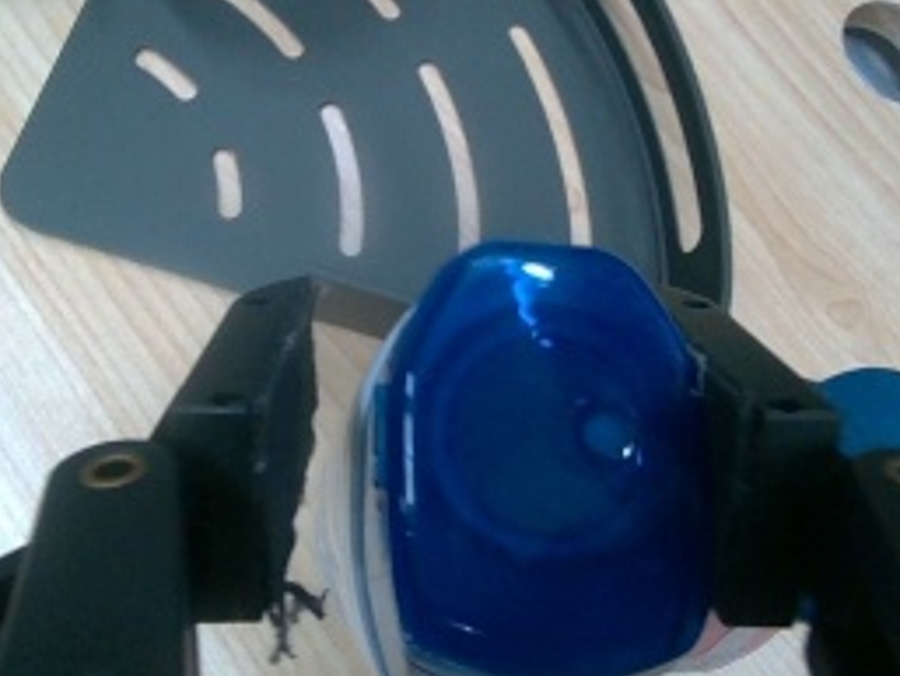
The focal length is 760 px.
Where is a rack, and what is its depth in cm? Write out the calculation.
Location: (421, 152)
Edges: (42, 84), (703, 99)
Apparent size = sqrt((703 - 42)^2 + (99 - 84)^2) = 661 px
Real size ≈ 21.5 cm
Depth = focal length * real size / apparent size = 760 * 21.5 / 661 = 24.7 cm
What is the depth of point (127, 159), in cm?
24.7
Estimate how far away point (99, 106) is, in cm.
25.0
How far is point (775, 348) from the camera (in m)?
0.27
